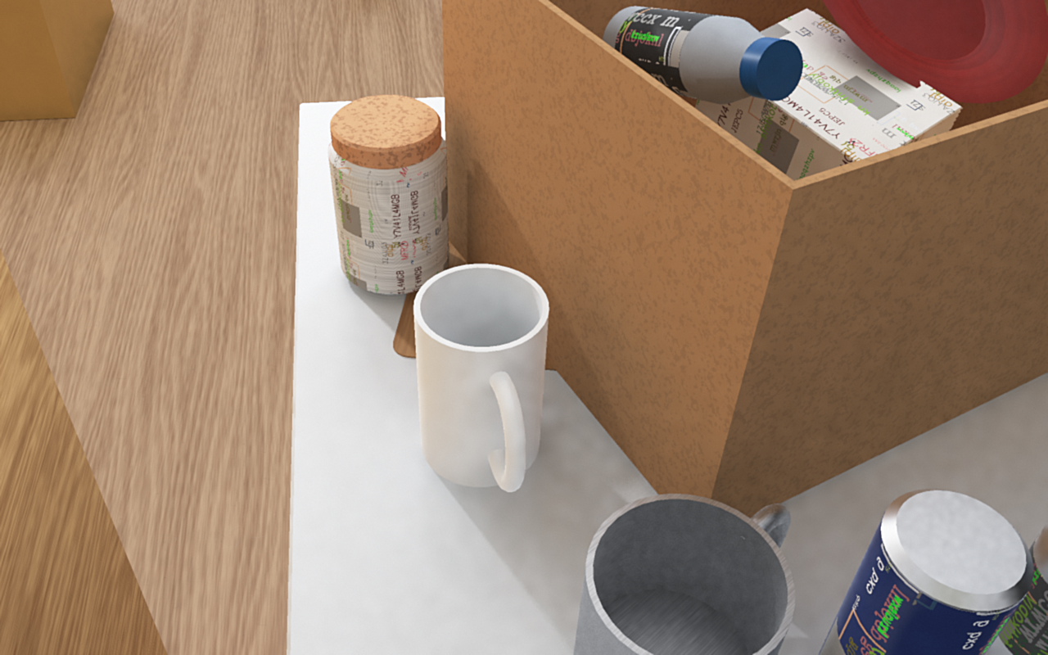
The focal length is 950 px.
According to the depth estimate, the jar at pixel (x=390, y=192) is 57.8 cm from the camera.
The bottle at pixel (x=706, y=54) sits 49.2 cm from the camera.
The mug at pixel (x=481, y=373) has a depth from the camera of 46.4 cm.
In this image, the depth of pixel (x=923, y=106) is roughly 54.1 cm.
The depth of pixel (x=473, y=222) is 63.5 cm.
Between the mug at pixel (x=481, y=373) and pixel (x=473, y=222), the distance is 19.5 cm.
